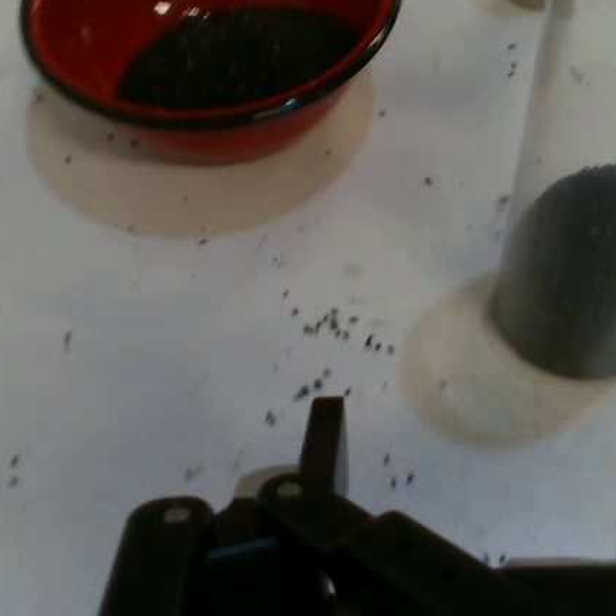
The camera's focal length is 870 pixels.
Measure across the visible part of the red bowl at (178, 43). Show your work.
Real size ≈ 14.1 cm
Edges: (25, 43), (383, 43)
Apparent size = 383 - 25 = 358 px
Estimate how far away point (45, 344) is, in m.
0.34
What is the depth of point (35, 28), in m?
0.35
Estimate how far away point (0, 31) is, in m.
0.44
